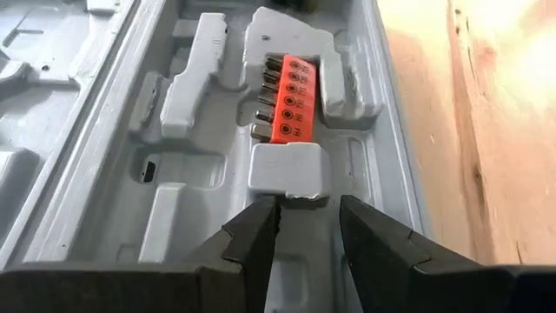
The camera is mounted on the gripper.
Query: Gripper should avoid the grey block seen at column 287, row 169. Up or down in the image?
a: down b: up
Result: a
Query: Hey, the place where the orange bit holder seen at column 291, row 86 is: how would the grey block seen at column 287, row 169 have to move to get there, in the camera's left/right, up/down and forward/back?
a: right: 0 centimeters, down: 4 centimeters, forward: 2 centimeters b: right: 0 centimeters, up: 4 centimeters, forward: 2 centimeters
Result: b
